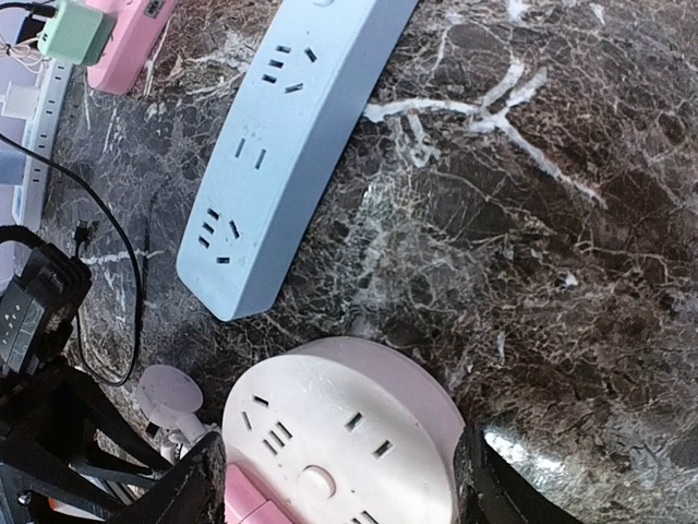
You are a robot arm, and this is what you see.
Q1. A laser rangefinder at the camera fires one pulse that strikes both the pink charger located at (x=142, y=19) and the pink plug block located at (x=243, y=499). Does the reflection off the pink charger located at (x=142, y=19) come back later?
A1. Yes.

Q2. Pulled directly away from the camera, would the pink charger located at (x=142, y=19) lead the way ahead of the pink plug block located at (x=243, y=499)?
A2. Yes.

